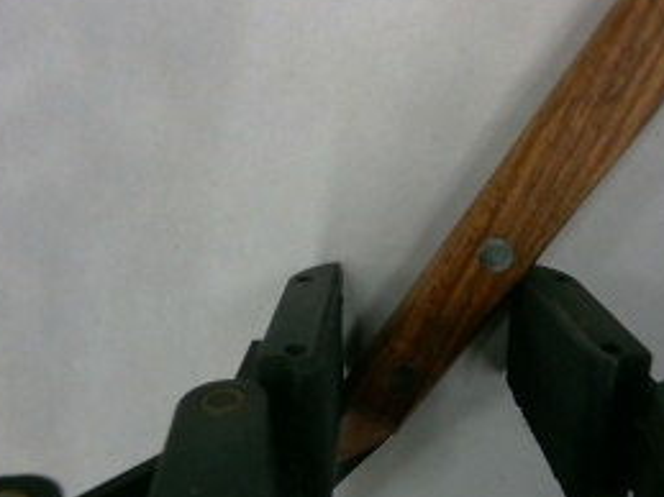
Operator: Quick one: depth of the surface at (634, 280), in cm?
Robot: Around 10 cm.
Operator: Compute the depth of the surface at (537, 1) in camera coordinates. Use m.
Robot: The camera is 0.09 m from the surface at (537, 1).
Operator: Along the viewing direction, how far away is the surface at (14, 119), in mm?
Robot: Approximately 110 mm.
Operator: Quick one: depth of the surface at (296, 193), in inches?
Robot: Looks like 4 in.
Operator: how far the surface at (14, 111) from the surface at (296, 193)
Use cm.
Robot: Approximately 5 cm.
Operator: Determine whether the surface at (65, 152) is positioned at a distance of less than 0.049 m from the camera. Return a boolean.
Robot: False
